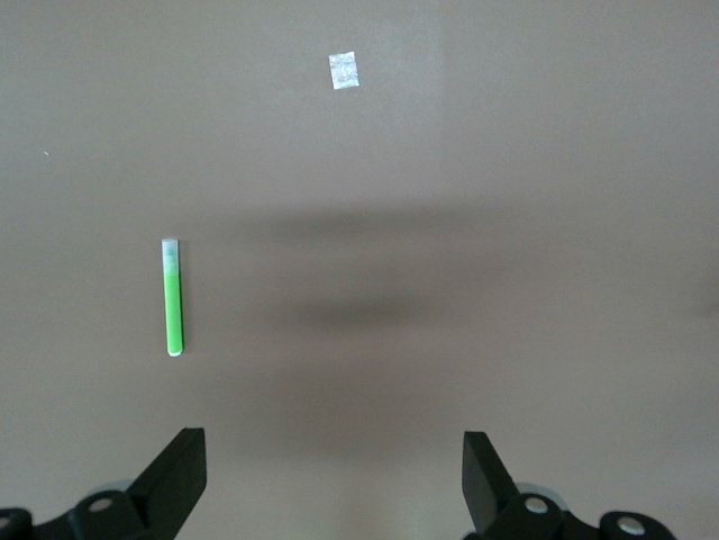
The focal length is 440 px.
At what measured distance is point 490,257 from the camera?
0.451 m

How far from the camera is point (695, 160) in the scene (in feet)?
1.373

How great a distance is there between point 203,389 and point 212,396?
0.013 meters

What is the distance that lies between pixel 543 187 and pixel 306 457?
0.410 metres

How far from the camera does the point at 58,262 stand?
0.457 m

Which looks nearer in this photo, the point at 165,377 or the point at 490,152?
the point at 490,152

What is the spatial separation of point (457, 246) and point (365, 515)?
371 mm

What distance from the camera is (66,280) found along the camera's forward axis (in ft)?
1.521

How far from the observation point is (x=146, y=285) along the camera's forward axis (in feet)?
1.522

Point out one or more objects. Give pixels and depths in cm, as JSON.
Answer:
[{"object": "green pen", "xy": [172, 299], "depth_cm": 46.3}]

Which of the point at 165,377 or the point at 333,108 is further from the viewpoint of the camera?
the point at 165,377

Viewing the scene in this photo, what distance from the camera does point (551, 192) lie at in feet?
1.410

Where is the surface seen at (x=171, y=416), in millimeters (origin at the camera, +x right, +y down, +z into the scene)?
(-229, 169, 517)

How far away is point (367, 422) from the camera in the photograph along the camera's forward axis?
51.5cm

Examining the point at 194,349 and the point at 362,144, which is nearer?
the point at 362,144

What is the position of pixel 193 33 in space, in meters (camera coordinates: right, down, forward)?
(-0.153, -0.218, 0.389)

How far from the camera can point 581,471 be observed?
53.5 cm

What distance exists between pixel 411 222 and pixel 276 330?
0.187 meters
